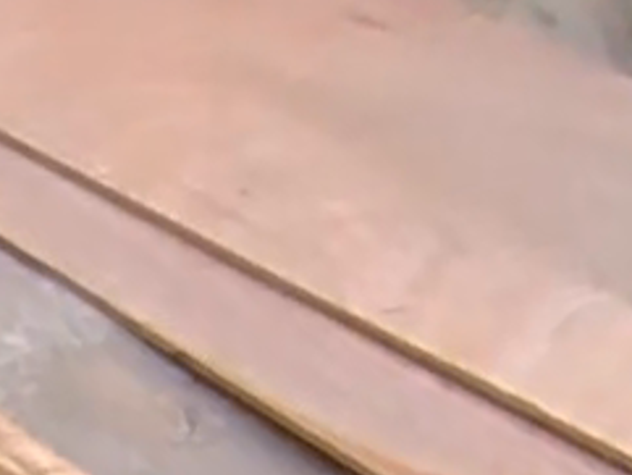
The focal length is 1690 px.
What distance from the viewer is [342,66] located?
1.04m

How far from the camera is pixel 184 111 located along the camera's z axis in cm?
98.5

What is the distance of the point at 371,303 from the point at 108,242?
14.2 centimetres

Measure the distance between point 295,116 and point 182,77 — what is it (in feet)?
0.24

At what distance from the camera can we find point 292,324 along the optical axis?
2.827ft

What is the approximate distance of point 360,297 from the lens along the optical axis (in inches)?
34.34

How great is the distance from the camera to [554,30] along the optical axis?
1.14 metres

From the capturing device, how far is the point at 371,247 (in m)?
0.91

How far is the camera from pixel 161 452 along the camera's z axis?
0.83 metres

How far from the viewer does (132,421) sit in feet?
2.75

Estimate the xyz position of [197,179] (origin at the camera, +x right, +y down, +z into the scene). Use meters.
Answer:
(-0.064, -0.031, 0.918)

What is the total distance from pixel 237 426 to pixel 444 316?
0.397 feet

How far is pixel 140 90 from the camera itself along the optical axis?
99.5 centimetres

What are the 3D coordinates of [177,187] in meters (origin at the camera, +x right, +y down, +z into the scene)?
(-0.075, -0.027, 0.912)

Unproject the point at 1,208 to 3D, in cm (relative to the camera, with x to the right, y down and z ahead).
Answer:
(-17.2, -1.6, 91.2)

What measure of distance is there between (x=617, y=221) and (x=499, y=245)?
0.07 m
